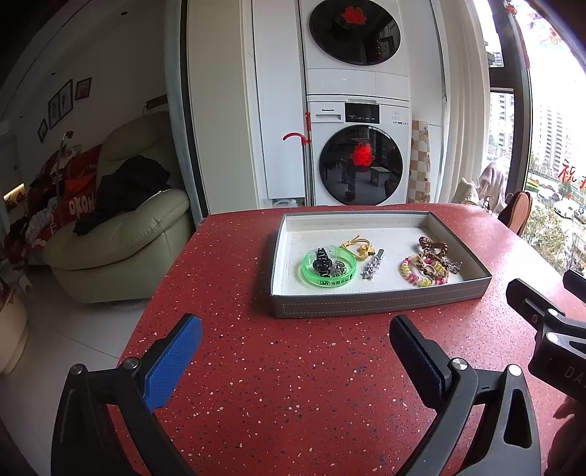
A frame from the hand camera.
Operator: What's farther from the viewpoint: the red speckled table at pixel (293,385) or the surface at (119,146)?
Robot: The surface at (119,146) is more distant.
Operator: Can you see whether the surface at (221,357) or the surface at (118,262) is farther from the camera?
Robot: The surface at (118,262), I'd say.
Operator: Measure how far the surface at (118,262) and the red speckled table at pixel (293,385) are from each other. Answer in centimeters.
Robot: Estimated: 100 centimeters.
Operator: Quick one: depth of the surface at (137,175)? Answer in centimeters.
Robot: The camera is 95 centimeters from the surface at (137,175).
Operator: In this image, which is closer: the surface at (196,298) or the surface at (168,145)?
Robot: The surface at (196,298) is closest.
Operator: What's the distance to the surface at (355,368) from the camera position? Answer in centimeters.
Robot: 19 centimeters, roughly.
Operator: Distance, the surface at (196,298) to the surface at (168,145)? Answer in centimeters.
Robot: Approximately 128 centimeters.
